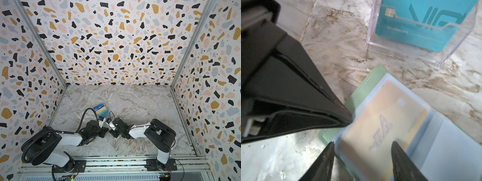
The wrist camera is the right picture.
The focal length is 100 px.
Find the distance between the sleeved tan-gold card seen at (x=369, y=122) and the camera. Measure in mm.
105
How far does the camera sit from the surface at (x=471, y=124) in mm?
114
Is the surface at (x=403, y=127) nearer the camera than the teal card seen at (x=416, y=31) is? Answer yes or no.
Yes
Report the depth value at the surface at (x=344, y=99). Measure in mm.
121
Of the surface at (x=337, y=151) and the surface at (x=404, y=38), is the latter farther from the camera? Answer yes or no.
Yes
I'm trying to figure out if the surface at (x=343, y=19) or the surface at (x=450, y=109) is closer to the camera. Which?
surface at (x=450, y=109)
